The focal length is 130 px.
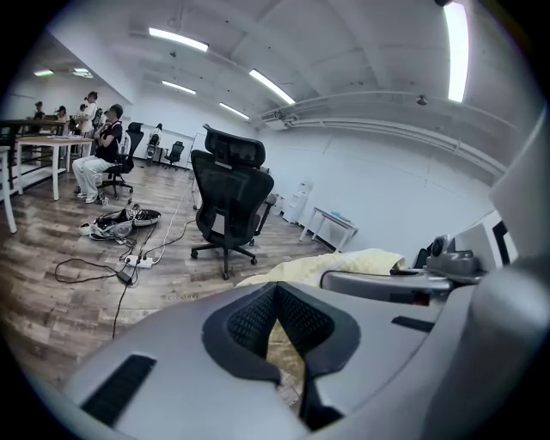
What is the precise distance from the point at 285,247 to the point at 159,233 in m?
1.67

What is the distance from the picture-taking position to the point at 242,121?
15.900ft

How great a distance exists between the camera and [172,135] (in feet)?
12.32

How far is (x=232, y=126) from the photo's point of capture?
4.75 m

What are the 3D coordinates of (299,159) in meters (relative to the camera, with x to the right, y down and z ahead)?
(0.778, -1.818, 3.662)

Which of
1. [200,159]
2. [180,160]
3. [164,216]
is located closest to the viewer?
[200,159]

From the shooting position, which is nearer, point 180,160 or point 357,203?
point 357,203

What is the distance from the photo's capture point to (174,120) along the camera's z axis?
347.9 cm

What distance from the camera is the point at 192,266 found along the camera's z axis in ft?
3.20

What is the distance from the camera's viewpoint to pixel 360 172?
2.38 metres

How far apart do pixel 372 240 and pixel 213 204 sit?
8.749ft

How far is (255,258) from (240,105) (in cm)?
563.1

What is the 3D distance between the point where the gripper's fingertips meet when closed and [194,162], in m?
0.81

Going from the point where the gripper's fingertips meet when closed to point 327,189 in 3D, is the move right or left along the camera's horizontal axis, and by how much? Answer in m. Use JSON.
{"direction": "right", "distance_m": 1.289}

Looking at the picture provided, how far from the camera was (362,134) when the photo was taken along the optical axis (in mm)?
2349

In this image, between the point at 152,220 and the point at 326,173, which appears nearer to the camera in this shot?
the point at 152,220

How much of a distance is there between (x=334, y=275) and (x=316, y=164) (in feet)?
11.92

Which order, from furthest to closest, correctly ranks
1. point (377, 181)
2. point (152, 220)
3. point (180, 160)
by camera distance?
point (180, 160)
point (377, 181)
point (152, 220)

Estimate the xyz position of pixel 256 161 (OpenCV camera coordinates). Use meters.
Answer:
(-0.083, -0.280, 0.595)

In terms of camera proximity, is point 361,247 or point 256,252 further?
point 361,247

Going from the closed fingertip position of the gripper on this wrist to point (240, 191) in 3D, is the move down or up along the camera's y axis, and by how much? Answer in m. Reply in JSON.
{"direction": "up", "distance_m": 0.215}

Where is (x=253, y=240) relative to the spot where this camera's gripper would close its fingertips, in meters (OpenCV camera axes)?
(-0.197, 0.144, 1.119)

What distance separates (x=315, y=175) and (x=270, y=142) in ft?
9.35

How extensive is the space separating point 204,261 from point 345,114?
13.280ft

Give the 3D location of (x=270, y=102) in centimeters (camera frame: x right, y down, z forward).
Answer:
(-11.1, -390.9, 346.1)

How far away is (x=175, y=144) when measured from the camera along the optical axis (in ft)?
12.58

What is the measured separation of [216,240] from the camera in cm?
92.5
